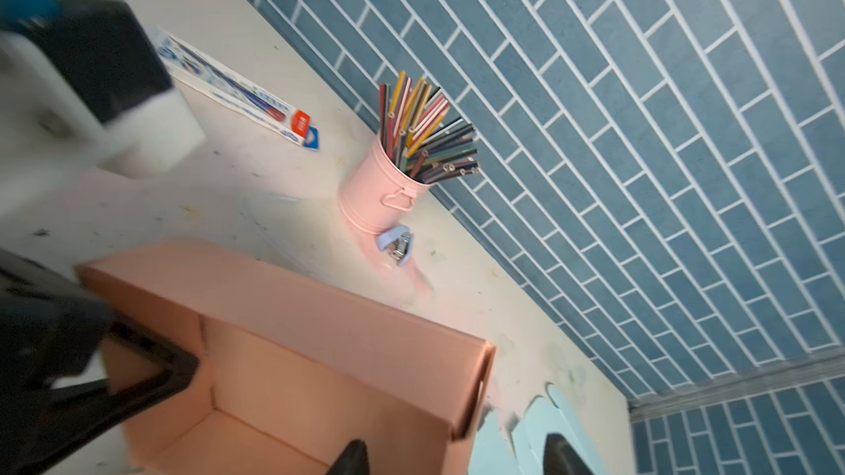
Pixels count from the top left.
For the pink cup, what's the left/right correction for the gripper (cm)?

Left: 8.7 centimetres.

What's the lateral misalignment of the box seen at column 283, row 400 relative to the jaws (cm)?

Left: 8.5 centimetres.

how much further does the gripper need to advance to be level with the pink cup
(in cm)

35.8 centimetres.

find the forward offset of the box seen at column 283, row 400 from the fingertips along the approach axis
(in cm)

6.3 centimetres.

